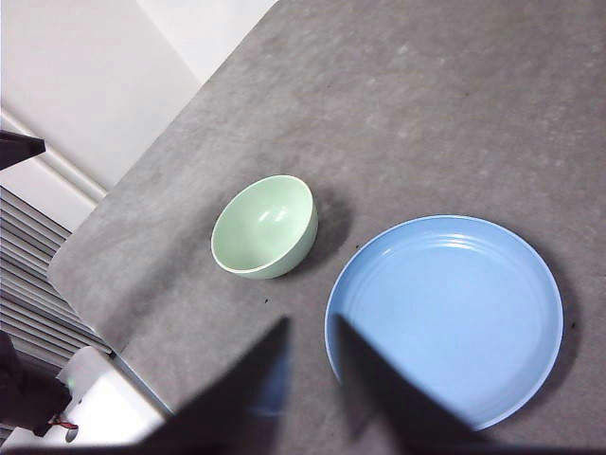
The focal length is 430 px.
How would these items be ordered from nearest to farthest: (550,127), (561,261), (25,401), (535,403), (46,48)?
(535,403), (561,261), (550,127), (25,401), (46,48)

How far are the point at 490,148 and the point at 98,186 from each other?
4.348 feet

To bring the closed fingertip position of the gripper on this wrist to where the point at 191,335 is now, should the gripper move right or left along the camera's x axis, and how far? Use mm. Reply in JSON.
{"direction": "left", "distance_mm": 143}

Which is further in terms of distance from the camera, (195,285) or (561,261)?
(195,285)

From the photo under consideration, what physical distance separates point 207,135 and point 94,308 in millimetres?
342

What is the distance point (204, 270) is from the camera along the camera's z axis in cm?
56.8

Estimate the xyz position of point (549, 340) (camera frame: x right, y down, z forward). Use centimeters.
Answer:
(17.9, 8.6, 32.1)

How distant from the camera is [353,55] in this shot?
0.695 m

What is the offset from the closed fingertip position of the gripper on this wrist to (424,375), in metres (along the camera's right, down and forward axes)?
(0.095, 0.096, 0.238)

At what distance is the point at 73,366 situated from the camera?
1.866 ft

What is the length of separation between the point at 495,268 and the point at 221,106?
0.596 m

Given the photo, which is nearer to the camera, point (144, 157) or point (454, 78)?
point (454, 78)

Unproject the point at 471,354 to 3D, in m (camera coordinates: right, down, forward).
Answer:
(0.133, 0.106, 0.354)

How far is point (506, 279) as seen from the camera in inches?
14.70

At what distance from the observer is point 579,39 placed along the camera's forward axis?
1.625ft

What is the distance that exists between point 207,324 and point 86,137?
1.094 metres

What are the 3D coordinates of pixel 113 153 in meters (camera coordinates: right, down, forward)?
(-0.652, -0.242, 1.418)

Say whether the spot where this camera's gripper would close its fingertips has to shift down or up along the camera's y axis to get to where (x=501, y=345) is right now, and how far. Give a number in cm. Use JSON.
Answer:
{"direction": "down", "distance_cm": 6.7}

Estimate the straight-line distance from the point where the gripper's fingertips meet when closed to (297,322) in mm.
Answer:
337

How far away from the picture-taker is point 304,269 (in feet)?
1.605

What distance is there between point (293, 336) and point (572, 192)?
0.991 feet

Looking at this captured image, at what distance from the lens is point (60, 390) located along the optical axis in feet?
1.739

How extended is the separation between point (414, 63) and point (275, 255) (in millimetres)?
339

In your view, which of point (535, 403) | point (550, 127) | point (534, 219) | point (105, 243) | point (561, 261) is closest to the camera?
point (535, 403)

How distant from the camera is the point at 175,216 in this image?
0.666m

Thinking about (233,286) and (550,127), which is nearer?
(550,127)

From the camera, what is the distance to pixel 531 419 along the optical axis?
31.6cm
